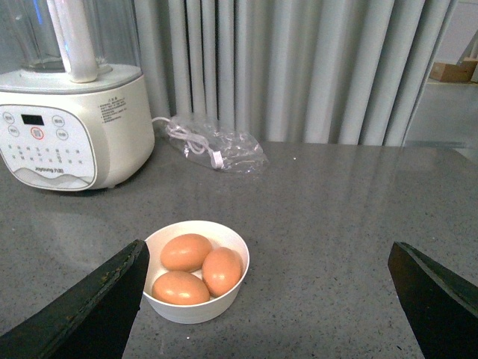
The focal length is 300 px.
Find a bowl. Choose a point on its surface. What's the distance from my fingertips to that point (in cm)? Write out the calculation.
Where the fingertips would meet: at (262, 250), depth ~ 10.0 cm
Bowl: at (221, 235), depth ~ 34.7 cm
Forward = object depth - fingertip depth = 34.7 - 10.0 = 24.7 cm
Right of the fingertips ~ -2.9 cm
Down from the fingertips ~ 3.9 cm
Straight-line distance = sqrt(forward**2 + right**2 + down**2) = sqrt(24.7**2 + (-2.9)**2 + 3.9**2) = 25.2 cm
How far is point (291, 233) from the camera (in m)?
0.41
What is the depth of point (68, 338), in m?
0.06
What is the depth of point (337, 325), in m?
0.29
